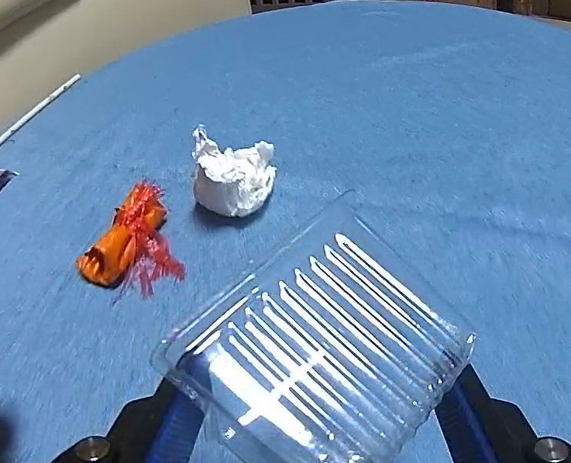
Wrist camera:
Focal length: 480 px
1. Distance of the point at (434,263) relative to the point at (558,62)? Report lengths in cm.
About 29.1 centimeters
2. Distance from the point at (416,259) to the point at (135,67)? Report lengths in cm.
About 51.5 centimeters
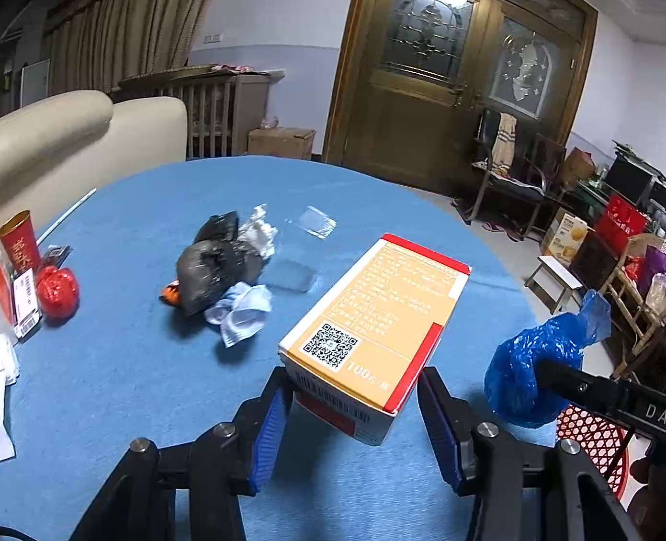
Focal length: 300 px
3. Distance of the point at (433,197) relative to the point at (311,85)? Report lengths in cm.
About 146.1 centimeters
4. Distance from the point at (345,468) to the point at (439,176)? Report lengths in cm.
About 277.5 centimeters
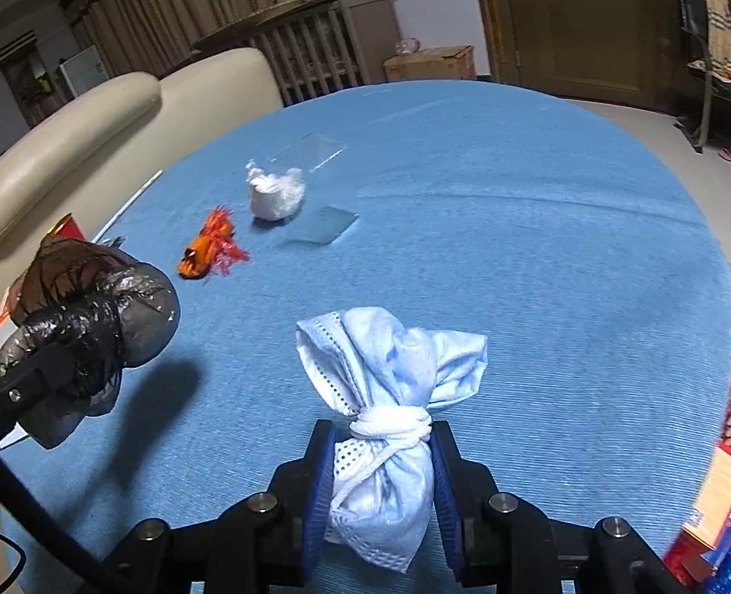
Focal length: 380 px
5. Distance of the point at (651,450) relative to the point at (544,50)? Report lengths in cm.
About 259.6 centimeters
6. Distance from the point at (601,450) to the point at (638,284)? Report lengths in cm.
About 11.6 centimeters
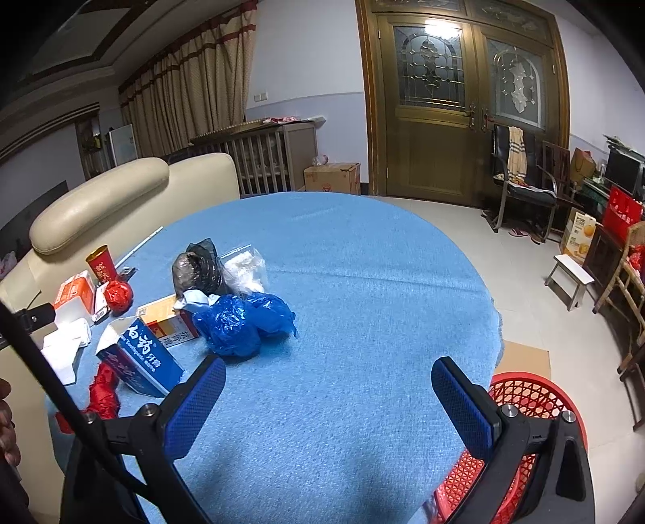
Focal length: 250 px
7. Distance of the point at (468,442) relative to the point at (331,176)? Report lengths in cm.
About 228.3 centimeters
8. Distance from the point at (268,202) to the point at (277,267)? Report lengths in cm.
About 37.0 centimeters
